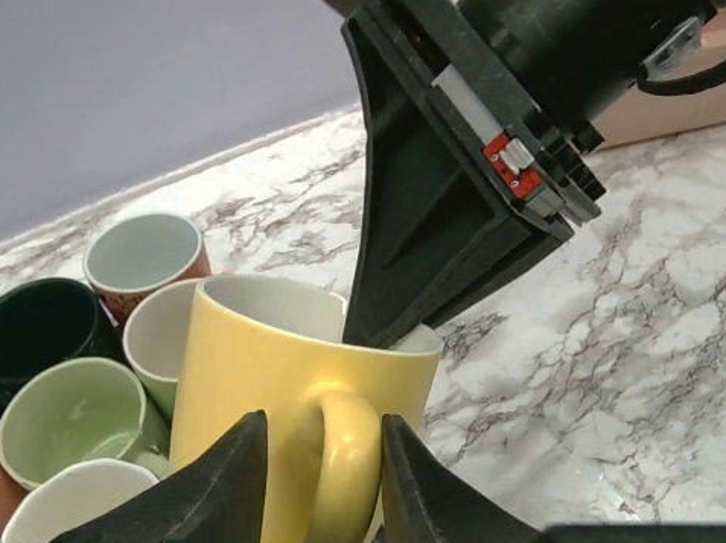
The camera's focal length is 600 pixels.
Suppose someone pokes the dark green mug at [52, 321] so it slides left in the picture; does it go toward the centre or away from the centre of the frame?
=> away from the centre
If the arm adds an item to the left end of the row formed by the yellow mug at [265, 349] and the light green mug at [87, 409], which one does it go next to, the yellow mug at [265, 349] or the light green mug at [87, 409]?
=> the light green mug
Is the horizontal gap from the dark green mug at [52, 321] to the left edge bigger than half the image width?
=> no
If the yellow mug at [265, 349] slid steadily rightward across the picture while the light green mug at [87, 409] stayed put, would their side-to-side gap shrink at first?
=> no
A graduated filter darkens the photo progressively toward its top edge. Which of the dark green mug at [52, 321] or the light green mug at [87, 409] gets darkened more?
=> the dark green mug
